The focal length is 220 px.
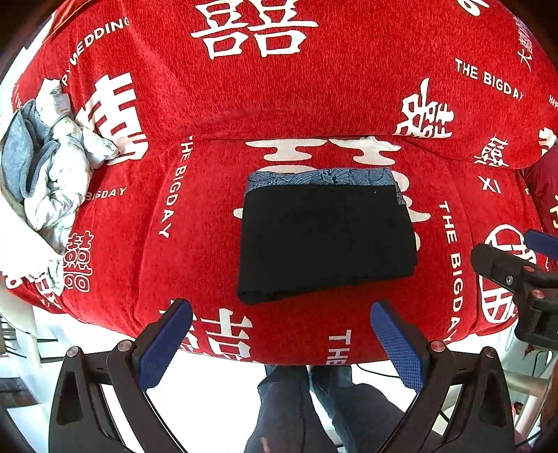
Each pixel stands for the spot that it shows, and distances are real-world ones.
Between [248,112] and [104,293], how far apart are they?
560 mm

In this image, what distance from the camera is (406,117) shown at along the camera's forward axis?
14.46 inches

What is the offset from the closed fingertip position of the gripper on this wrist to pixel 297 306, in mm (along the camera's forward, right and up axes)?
(216, 29, -86)

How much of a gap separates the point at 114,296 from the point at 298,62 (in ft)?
2.146

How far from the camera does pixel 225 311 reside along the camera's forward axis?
13.92 inches

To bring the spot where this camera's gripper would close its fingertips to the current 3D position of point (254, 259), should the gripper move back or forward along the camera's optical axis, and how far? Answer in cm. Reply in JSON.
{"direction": "forward", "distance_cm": 17.8}

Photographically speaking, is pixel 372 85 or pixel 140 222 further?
pixel 140 222

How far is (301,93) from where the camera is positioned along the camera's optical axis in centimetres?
36.1

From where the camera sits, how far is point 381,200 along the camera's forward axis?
1.038 feet

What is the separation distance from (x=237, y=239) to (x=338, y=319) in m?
0.230

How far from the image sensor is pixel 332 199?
319 millimetres

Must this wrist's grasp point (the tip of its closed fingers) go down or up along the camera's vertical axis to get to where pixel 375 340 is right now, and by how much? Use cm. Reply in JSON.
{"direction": "down", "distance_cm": 15.9}

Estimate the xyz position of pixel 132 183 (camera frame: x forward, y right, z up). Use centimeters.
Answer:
(47.9, -41.3, 14.2)

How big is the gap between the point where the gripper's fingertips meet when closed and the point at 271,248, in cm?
17.9

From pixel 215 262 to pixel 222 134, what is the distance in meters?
0.310

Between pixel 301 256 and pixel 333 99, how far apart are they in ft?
1.054

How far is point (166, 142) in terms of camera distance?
504 millimetres

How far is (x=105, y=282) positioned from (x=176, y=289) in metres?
0.237

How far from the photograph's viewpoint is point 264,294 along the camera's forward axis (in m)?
0.307

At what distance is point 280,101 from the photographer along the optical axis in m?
0.380

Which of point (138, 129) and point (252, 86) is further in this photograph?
point (138, 129)

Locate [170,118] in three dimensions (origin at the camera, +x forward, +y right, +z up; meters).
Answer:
(0.440, -0.285, 0.300)

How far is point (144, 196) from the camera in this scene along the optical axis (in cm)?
47.2

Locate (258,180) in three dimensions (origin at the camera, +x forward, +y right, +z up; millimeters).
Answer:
(345, -37, 89)
